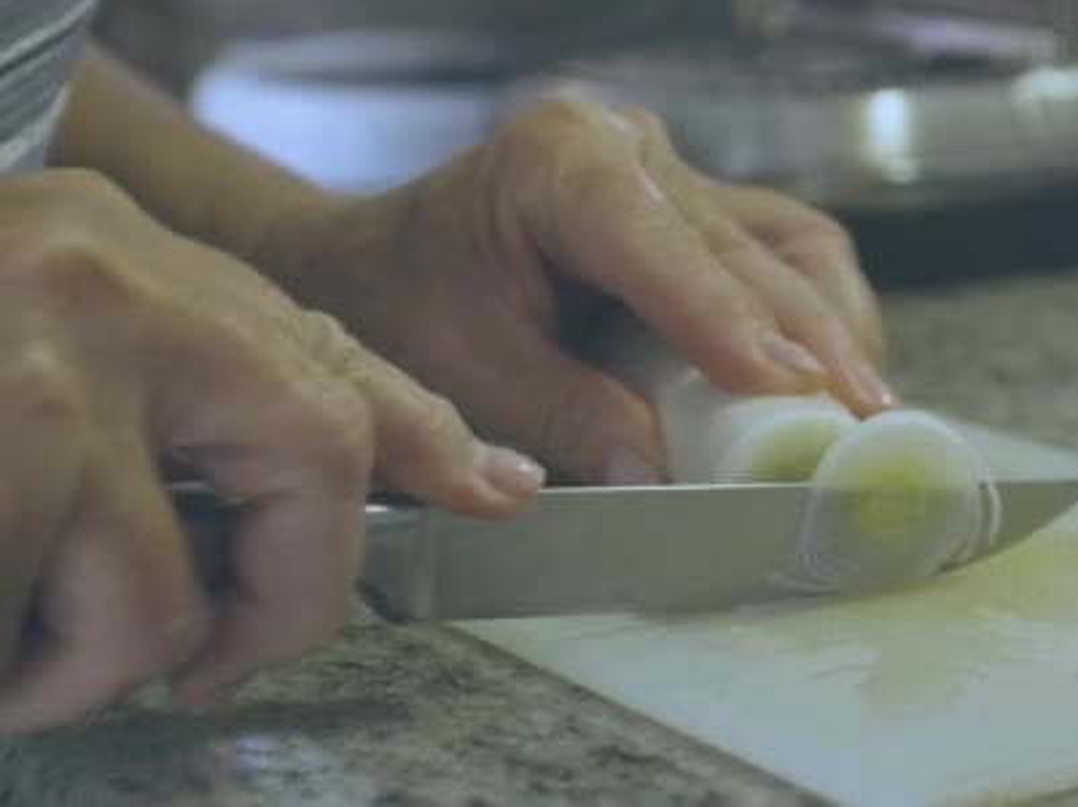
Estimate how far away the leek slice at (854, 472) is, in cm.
75.6
